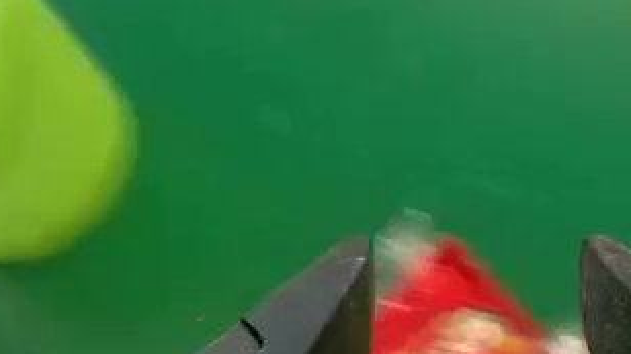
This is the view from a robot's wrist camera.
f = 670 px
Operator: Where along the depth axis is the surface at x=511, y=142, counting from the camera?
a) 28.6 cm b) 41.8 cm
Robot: a
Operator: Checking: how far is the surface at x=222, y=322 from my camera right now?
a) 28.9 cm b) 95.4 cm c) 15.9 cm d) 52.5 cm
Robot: a
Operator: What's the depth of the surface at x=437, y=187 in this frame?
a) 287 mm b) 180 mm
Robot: a
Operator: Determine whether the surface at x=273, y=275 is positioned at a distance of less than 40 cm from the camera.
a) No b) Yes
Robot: b
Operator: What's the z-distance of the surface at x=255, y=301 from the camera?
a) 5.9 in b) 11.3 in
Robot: b
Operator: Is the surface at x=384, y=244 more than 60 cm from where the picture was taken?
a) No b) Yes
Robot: a
